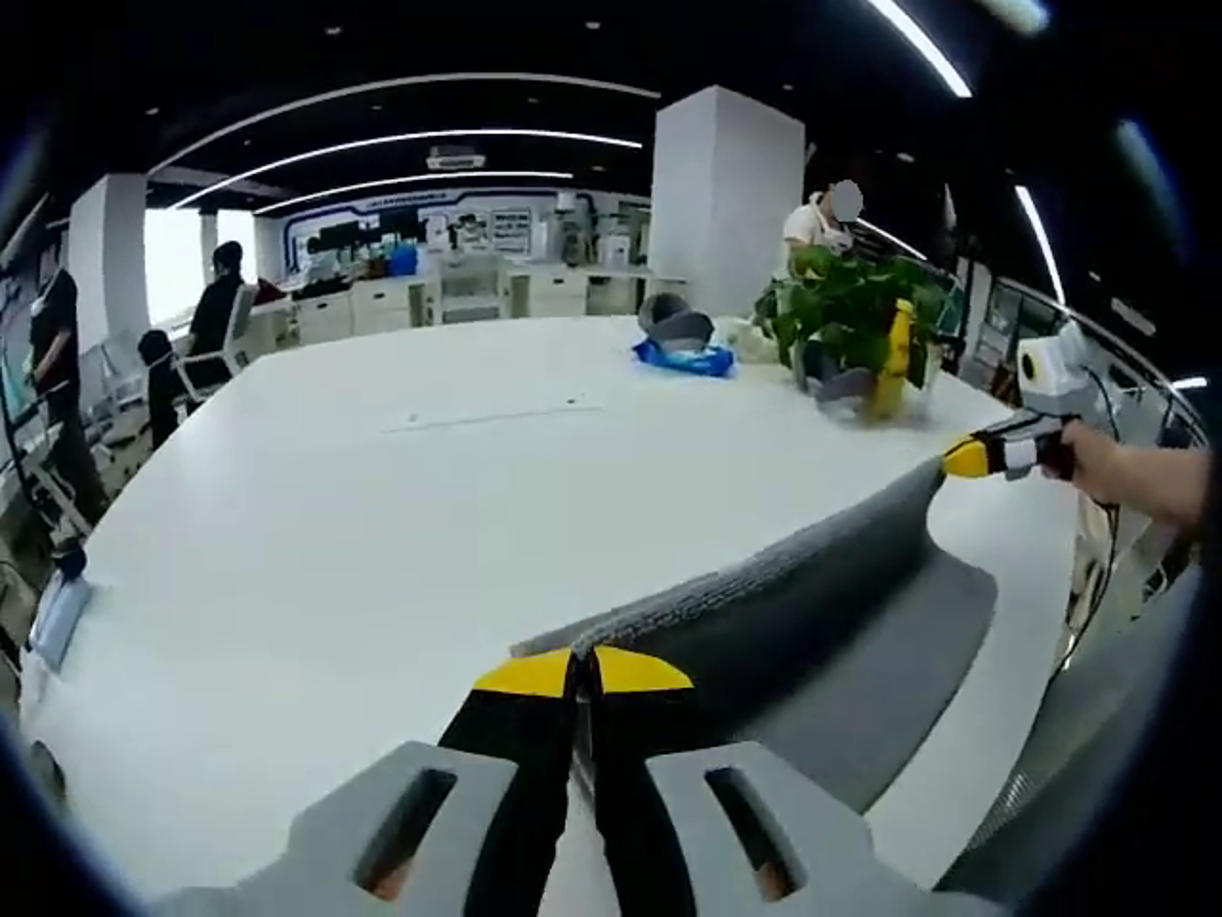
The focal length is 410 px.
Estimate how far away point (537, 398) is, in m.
0.52
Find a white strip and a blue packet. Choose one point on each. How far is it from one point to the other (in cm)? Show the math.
White strip: pixel (430, 176), depth ≈ 441.4 cm
Blue packet: pixel (715, 362), depth ≈ 65.4 cm
Gap across the image ≈ 479.3 cm
Depth gap = 441.4 - 65.4 = 376.0 cm
Distance = sqrt(gap across the image^2 + depth gap^2) = sqrt(479.3^2 + 376.0^2) = 609.2 cm
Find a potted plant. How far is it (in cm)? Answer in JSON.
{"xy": [833, 300], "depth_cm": 56.3}
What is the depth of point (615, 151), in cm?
448.0
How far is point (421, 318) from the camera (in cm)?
243.3
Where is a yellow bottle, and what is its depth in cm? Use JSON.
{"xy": [888, 392], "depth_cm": 54.3}
